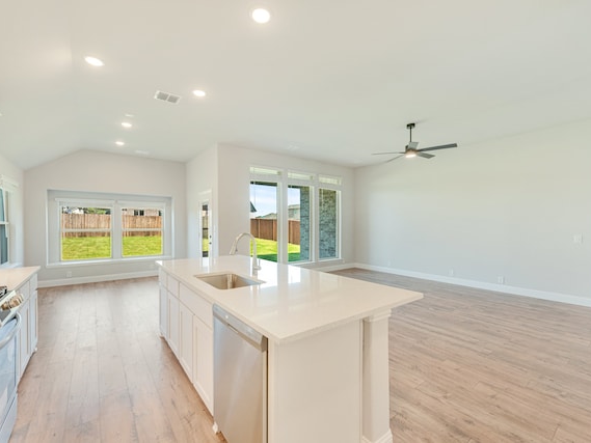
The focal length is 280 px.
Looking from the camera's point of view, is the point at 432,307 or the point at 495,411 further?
the point at 432,307

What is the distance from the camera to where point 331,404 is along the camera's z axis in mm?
1449

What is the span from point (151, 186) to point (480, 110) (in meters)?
6.78

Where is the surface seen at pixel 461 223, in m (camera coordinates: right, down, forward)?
(3.47, 0.04, 5.94)

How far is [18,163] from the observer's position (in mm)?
4844

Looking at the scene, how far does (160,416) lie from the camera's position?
1953 millimetres

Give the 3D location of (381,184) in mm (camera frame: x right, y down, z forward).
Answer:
(2293, -998, 7520)

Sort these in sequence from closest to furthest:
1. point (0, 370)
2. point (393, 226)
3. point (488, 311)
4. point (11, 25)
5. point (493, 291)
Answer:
point (0, 370), point (11, 25), point (488, 311), point (493, 291), point (393, 226)

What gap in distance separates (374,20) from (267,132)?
9.70 feet

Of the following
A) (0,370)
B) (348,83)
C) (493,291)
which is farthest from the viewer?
(493,291)

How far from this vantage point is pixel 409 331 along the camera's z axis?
11.3 ft

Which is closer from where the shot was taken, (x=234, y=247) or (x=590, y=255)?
(x=234, y=247)

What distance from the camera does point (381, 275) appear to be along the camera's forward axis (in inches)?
274

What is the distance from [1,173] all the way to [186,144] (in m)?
2.84

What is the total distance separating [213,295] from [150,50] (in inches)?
91.9

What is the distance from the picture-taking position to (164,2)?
77.5 inches

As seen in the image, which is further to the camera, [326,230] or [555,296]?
[326,230]

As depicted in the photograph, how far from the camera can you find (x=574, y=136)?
4.65 m

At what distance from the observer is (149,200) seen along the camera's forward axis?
699 cm

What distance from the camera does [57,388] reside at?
7.34ft

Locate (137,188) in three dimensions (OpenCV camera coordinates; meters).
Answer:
(-3.79, -0.79, 6.56)

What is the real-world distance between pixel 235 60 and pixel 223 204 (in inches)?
127

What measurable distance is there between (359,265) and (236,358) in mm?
6969
